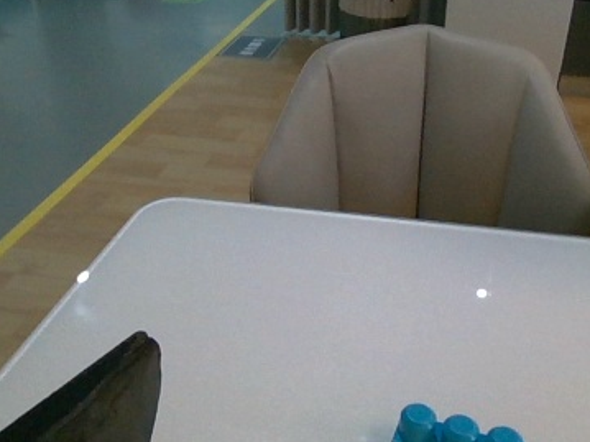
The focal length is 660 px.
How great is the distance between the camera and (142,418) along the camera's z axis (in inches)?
3.77

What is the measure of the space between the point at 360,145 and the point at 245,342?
0.349m

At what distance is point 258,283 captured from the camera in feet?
2.398

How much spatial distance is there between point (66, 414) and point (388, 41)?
2.699 feet

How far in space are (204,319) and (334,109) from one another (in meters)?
0.346

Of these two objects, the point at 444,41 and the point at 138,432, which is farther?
the point at 444,41

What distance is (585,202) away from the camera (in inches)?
32.24

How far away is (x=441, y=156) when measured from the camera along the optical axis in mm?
872

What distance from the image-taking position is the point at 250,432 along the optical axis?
0.539m

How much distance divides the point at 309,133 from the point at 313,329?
0.310 metres

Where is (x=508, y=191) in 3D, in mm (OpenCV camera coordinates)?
(290, -40, 864)

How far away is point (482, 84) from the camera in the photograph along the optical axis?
0.835m

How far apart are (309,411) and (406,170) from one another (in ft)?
1.401

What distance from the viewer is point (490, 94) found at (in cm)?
83.4

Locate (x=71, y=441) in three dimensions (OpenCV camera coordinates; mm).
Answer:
(-26, 25, 78)

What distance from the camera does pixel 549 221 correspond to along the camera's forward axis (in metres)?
0.856

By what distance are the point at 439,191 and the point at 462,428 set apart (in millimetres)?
481

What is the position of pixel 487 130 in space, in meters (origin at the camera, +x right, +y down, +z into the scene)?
(0.254, -0.119, 0.844)

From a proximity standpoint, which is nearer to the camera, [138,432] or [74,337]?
[138,432]

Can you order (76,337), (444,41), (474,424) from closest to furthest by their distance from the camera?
(474,424) < (76,337) < (444,41)

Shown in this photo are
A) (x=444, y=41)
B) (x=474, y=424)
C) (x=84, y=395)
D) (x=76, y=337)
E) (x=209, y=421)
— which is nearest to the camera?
(x=84, y=395)

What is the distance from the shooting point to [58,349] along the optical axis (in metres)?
0.636

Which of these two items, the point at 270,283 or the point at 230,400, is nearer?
the point at 230,400
